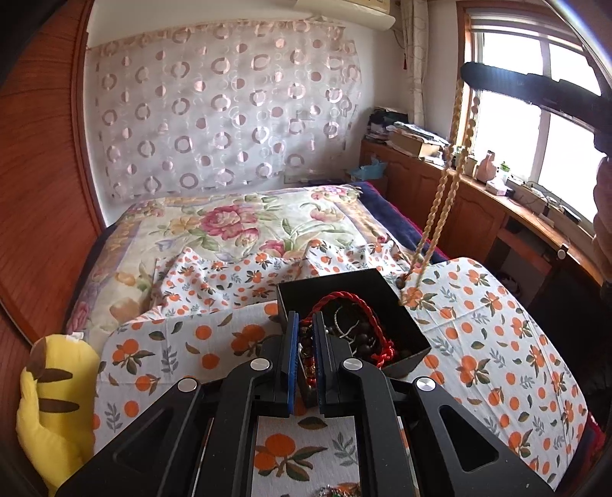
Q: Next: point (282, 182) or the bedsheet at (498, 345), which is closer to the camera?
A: The bedsheet at (498, 345)
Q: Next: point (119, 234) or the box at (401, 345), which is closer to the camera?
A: The box at (401, 345)
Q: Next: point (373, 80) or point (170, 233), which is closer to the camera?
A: Point (170, 233)
